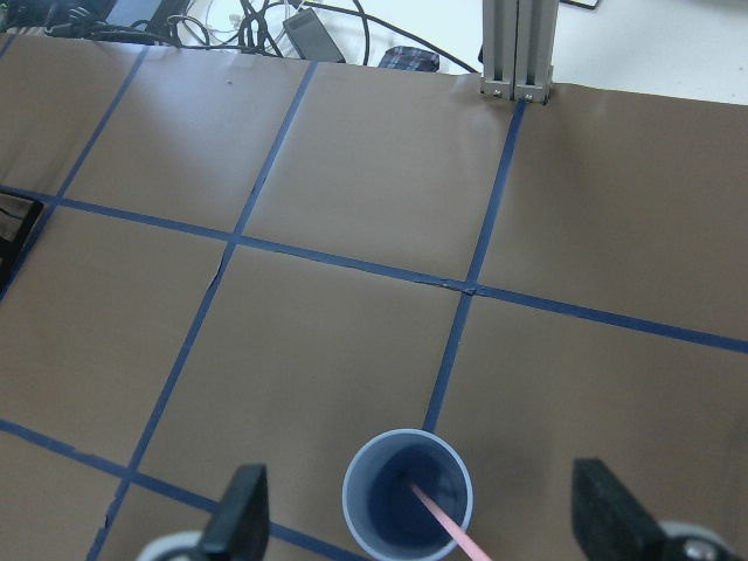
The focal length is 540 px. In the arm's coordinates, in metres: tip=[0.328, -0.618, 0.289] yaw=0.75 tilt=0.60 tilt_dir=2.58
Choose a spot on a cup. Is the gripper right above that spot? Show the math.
Cup: at (388, 520)
Going straight down, the gripper lands at: (457, 516)
Offset right in the picture ≈ -0.055 m
Offset up in the picture ≈ 0.002 m
Picture right, in the arm's axes = (cos(yaw), sin(yaw)) = (cos(0.75), sin(0.75)) = (0.732, 0.682)
Picture up, in the arm's axes = (-sin(yaw), cos(yaw)) = (-0.682, 0.732)
Move = offset right · picture right + offset up · picture up = -0.055 · (0.732, 0.682) + 0.002 · (-0.682, 0.732) = (-0.042, -0.036) m
Goal = tip + move = (0.328, -0.618) + (-0.042, -0.036) = (0.286, -0.654) m
Distance to move = √((-0.042)² + (-0.036)²) = 0.055 m
Lined up (within 0.02 m)? 0.055 ≥ 0.02, so no
